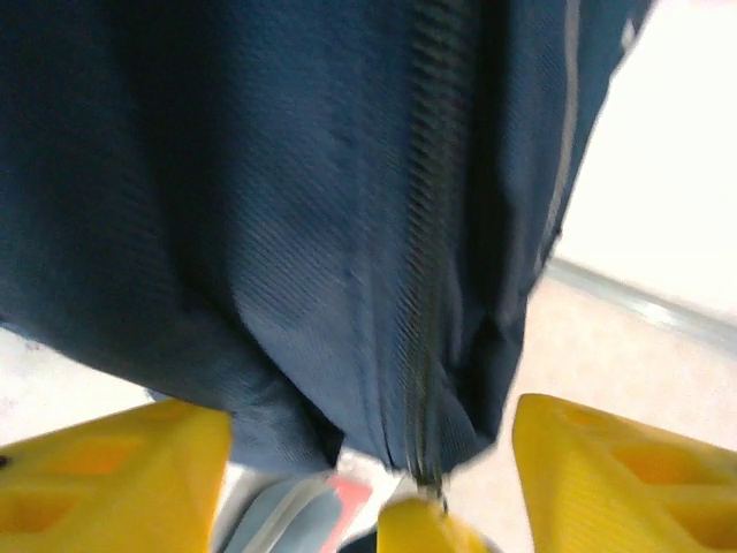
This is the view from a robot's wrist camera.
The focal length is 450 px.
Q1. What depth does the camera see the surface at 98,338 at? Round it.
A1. 7 centimetres

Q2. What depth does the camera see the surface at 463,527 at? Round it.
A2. 15 centimetres

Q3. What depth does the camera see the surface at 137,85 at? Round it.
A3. 6 centimetres

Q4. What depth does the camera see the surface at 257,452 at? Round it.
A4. 11 centimetres

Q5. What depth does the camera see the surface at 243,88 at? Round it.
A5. 7 centimetres

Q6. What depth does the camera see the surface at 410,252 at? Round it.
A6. 8 centimetres

